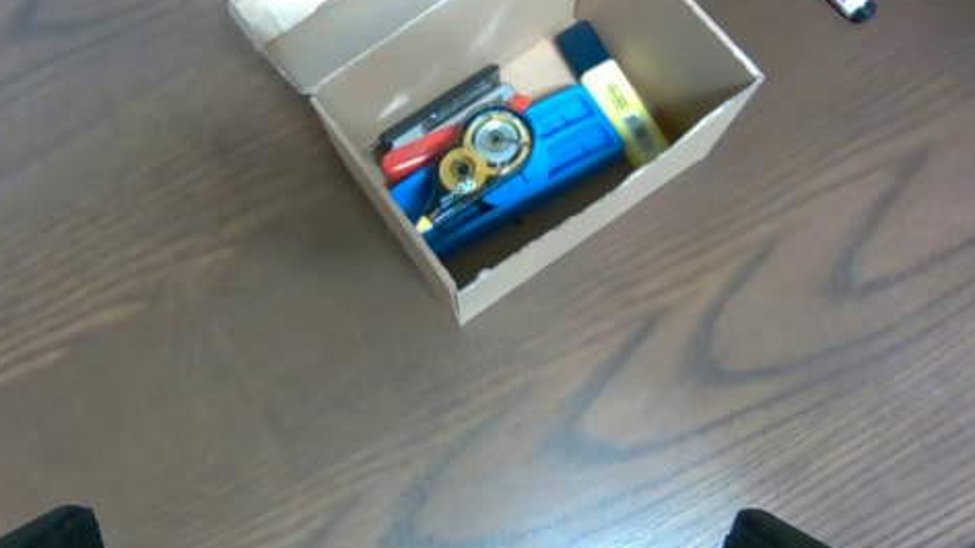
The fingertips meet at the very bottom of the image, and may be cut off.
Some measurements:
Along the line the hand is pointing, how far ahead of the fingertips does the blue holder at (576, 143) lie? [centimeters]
34.4 cm
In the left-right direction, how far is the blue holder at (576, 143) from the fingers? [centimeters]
right by 10.5 cm
